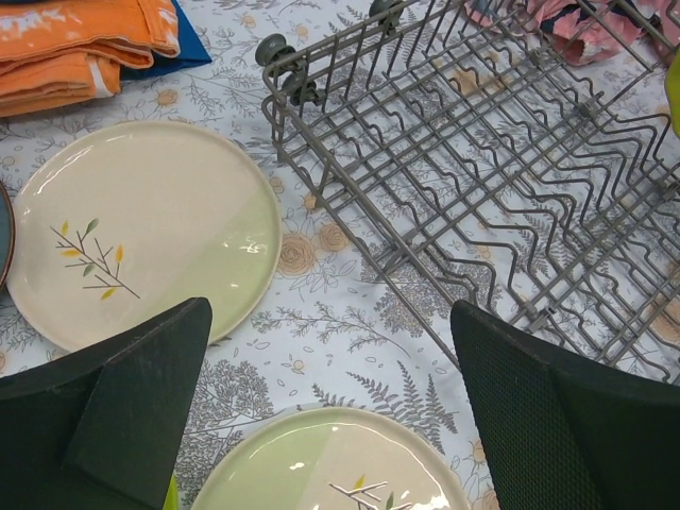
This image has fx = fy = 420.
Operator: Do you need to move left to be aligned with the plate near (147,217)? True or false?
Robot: true
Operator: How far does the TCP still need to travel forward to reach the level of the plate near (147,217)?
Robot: The plate near (147,217): 16.2 cm.
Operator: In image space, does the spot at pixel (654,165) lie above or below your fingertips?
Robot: The spot at pixel (654,165) appears above the fingertips in the image.
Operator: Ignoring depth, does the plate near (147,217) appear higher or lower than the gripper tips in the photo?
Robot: In the photo, the plate near (147,217) appears higher than the gripper tips.
